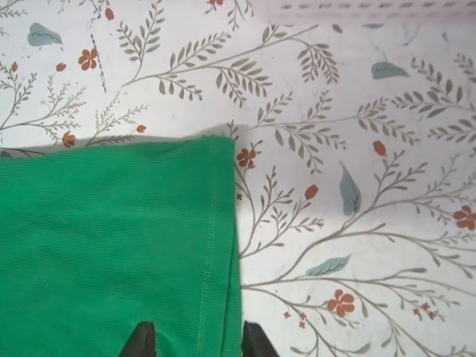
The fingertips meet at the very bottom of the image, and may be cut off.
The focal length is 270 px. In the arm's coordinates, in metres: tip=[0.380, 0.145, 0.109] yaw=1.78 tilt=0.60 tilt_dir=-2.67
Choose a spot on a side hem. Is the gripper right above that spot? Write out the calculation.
Side hem: pixel (209, 284)
Spot straight below the gripper: (219, 278)
Error right in the picture: about -0.007 m
Error up in the picture: about -0.004 m
Picture right, in the arm's axes = (cos(yaw), sin(yaw)) = (cos(1.78), sin(1.78)) = (-0.208, 0.978)
Picture up, in the arm's axes = (-sin(yaw), cos(yaw)) = (-0.978, -0.208)
Move = error right * picture right + error up * picture up = -0.007 * (-0.208, 0.978) + (-0.004) * (-0.978, -0.208) = (0.005, -0.006) m
Target = tip + move = (0.380, 0.145) + (0.005, -0.006) = (0.385, 0.139) m
Distance to move = sqrt(0.005^2 + (-0.006)^2) = 0.008 m
Lined up (within 0.02 m)? 0.008 < 0.02, so yes
